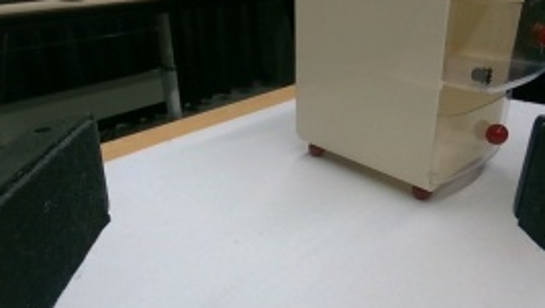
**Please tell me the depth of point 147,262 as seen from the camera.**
Roughly 317 mm.

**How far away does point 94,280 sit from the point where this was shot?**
301 mm, roughly.

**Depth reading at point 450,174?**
Depth: 370 mm.

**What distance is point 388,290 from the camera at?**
280 mm from the camera.

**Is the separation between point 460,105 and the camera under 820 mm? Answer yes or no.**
yes

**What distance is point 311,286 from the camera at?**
Close to 287 mm.

